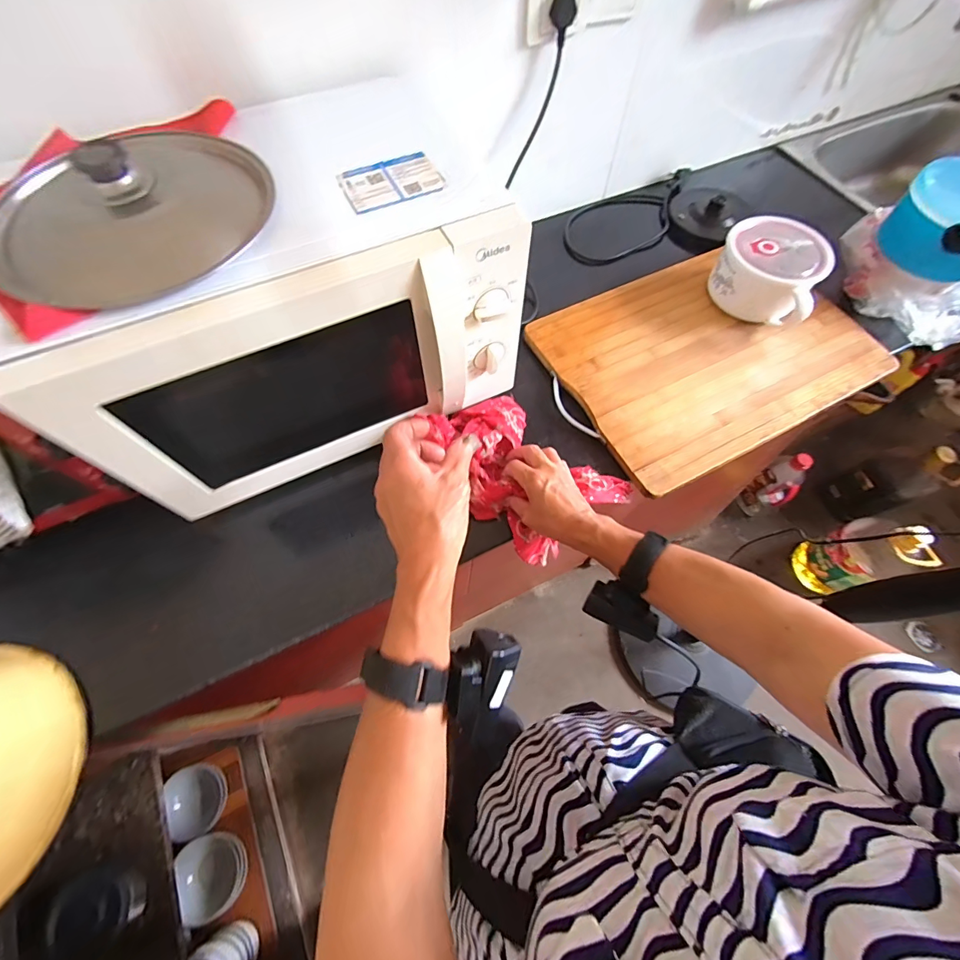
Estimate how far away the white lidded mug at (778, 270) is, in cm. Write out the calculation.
Opposite edges: (794, 219), (747, 323)
Physical size ≈ 16.6 cm
Apparent size = √((794 - 747)² + (323 - 219)²) = 114 px
Focal length ≈ 430 px
Depth = focal length · physical size / apparent size = 430 · 16.6 / 114 = 62.6 cm
